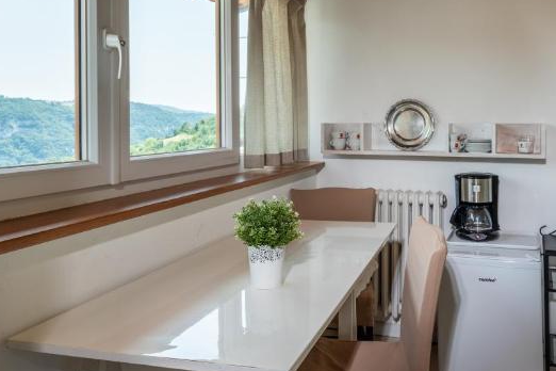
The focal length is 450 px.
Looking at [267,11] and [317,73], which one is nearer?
[267,11]

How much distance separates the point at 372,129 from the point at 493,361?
1.34 m

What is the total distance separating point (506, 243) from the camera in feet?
6.67

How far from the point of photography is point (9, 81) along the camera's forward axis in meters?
1.31

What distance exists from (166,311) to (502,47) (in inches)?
81.6

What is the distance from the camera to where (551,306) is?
2.28 metres

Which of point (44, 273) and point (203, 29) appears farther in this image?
point (203, 29)

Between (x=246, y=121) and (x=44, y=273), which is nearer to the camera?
(x=44, y=273)

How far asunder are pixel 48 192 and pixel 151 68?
24.4 inches

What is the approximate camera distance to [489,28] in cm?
225

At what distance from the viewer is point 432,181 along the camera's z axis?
8.15 feet

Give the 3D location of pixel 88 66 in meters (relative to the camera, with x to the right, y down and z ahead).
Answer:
(-0.56, -0.38, 1.49)

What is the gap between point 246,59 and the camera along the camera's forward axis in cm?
227

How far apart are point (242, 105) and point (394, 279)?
1.29 meters

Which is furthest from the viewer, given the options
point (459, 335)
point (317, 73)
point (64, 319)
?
point (317, 73)

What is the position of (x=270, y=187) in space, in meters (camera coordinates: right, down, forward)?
(-0.02, 0.00, 2.29)

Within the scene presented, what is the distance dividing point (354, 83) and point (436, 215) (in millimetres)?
910

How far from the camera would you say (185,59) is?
1.98 meters

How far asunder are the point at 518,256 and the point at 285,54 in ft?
5.04

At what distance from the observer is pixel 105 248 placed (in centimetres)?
142

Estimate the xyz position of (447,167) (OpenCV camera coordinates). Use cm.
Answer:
(97, -10, 244)

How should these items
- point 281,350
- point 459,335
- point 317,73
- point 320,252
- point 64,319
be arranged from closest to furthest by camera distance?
point 281,350 < point 64,319 < point 320,252 < point 459,335 < point 317,73

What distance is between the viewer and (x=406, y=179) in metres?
2.55
